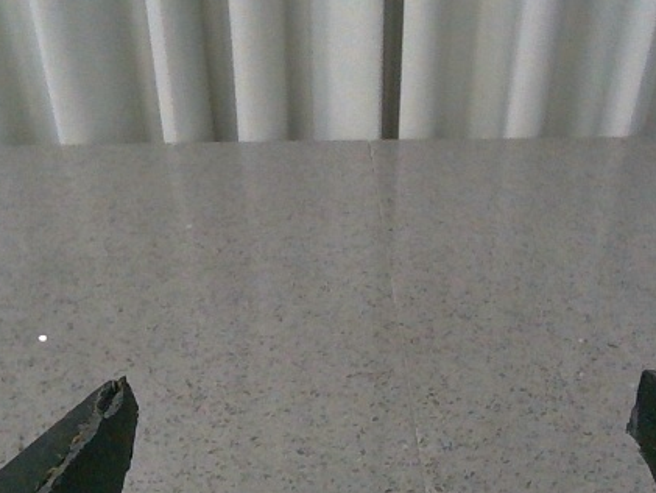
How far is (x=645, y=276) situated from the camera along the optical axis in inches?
17.18

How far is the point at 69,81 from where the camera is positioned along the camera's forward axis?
0.66 m

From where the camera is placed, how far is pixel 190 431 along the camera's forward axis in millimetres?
309

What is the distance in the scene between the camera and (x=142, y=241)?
47.7cm

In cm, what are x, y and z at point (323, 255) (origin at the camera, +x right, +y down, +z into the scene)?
(-0.4, 0.7, 46.2)

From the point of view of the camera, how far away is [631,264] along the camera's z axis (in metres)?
0.45

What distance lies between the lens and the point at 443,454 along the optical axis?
0.30 meters

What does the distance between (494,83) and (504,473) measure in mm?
499

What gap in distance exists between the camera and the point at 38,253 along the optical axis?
463 millimetres

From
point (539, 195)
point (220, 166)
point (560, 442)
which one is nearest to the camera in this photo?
point (560, 442)

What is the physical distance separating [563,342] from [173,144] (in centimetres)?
45.5

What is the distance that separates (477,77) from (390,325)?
1.316 feet

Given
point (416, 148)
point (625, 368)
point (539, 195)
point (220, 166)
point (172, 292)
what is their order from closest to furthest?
point (625, 368) < point (172, 292) < point (539, 195) < point (220, 166) < point (416, 148)

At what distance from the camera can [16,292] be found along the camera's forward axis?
16.34 inches

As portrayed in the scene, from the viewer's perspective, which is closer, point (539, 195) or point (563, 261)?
point (563, 261)

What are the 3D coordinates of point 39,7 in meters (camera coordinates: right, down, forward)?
(-0.287, -0.238, 0.612)

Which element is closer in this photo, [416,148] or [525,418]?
[525,418]

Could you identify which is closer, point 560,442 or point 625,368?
point 560,442

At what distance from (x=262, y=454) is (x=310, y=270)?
16.8cm

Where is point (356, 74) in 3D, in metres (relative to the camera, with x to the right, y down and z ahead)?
(0.030, -0.184, 0.666)

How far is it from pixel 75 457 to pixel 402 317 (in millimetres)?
325

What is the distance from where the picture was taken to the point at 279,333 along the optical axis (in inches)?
14.87
